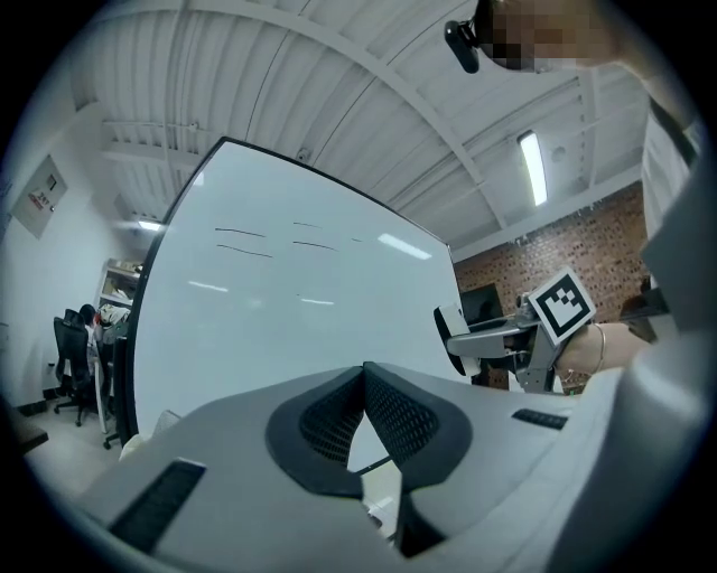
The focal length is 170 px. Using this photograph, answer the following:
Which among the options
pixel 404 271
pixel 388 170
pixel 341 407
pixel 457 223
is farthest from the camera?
pixel 457 223

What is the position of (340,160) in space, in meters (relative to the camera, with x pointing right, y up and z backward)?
(-0.151, 1.017, -1.145)

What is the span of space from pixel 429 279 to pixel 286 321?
0.482 metres

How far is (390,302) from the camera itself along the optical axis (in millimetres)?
421

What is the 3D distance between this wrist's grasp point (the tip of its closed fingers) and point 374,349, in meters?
0.263

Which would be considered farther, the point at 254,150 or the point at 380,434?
the point at 254,150

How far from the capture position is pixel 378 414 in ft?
0.288

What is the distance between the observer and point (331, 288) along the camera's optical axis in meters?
0.329

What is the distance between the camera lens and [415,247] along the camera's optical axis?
0.551 meters

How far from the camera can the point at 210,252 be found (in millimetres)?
210

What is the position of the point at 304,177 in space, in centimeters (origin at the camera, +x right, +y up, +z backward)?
(-12.8, 26.1, -34.3)

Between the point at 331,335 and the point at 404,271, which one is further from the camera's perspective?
the point at 404,271

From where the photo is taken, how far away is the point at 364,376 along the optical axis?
0.326ft

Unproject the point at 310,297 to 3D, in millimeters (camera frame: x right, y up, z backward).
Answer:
(-88, -15, -301)

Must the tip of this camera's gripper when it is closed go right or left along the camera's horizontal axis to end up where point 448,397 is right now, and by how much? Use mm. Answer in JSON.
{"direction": "right", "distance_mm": 31}

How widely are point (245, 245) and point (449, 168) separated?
1.584 meters

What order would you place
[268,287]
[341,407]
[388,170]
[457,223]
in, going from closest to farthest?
[341,407], [268,287], [388,170], [457,223]

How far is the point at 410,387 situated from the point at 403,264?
1.465ft

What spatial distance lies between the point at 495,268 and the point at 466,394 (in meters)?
2.070

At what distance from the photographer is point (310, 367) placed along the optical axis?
0.269m

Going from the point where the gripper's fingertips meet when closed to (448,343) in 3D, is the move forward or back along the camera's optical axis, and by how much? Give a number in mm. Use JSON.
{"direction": "forward", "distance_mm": 88}

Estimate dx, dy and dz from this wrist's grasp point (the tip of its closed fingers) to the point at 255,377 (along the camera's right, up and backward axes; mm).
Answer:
(-163, -81, -104)

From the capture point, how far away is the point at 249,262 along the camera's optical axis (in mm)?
249

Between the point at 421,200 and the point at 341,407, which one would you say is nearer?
the point at 341,407

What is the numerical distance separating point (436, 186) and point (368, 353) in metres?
1.564

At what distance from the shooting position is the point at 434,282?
579 millimetres

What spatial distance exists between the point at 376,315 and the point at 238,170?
42.9cm
